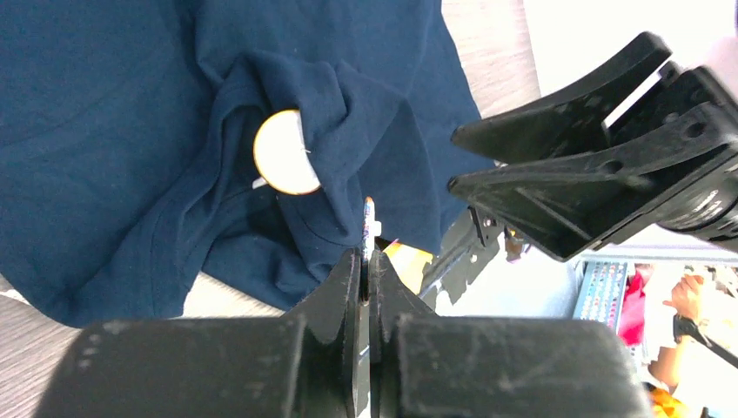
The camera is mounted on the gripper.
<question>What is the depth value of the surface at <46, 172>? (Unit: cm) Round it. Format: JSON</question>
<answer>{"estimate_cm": 19}</answer>
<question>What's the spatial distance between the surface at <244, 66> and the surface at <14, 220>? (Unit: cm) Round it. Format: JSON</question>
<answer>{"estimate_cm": 15}</answer>
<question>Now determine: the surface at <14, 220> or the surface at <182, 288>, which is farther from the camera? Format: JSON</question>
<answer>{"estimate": "surface at <182, 288>"}</answer>
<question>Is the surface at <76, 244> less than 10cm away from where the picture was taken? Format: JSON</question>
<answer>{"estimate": false}</answer>
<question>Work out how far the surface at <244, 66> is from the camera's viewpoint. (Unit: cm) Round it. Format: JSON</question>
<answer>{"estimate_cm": 24}</answer>
